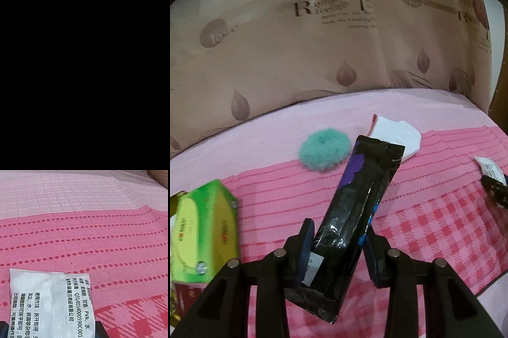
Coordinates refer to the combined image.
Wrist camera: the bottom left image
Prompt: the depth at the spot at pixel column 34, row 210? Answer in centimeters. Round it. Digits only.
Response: 22

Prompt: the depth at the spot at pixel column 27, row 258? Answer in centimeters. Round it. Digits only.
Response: 16

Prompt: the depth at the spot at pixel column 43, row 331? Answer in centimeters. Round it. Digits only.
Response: 10

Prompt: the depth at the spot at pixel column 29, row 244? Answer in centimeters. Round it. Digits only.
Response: 18

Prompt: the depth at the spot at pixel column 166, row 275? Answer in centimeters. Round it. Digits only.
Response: 17

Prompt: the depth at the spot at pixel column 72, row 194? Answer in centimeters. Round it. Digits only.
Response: 26

